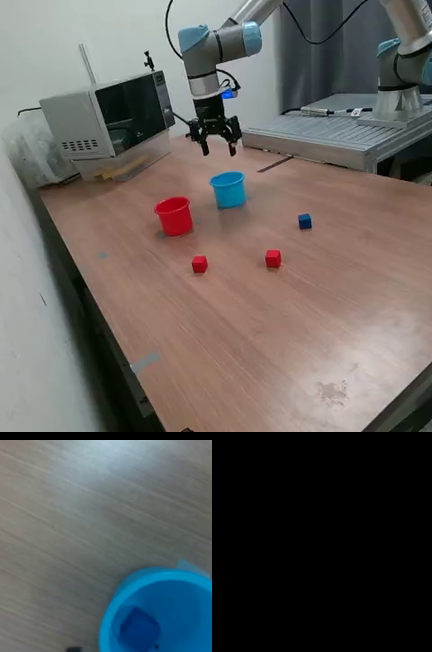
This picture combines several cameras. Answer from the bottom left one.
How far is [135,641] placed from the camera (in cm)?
26.4

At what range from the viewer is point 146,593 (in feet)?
0.914

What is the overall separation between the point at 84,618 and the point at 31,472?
14.4 cm

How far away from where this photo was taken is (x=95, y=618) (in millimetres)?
287

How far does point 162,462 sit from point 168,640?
0.536 ft

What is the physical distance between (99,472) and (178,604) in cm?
14.1

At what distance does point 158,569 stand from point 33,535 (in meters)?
0.119

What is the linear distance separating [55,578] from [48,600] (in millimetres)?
22

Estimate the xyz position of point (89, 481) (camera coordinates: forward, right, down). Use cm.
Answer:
(27.4, -1.5, -5.8)

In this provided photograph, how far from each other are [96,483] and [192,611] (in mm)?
145

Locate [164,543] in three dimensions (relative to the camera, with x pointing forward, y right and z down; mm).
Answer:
(279, 54, -3)

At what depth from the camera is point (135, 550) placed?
28.0 cm

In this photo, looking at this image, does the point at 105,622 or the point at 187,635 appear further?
the point at 187,635

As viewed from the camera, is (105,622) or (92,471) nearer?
(105,622)

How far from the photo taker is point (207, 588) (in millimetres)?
208

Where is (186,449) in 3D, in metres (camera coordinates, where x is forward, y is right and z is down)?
(0.271, 0.072, -0.086)

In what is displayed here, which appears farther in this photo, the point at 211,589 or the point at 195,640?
the point at 195,640

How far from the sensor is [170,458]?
10.70 inches

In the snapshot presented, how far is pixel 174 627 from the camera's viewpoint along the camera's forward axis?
281 millimetres

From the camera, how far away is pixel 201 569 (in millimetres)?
282

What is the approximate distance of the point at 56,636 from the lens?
11.37 inches
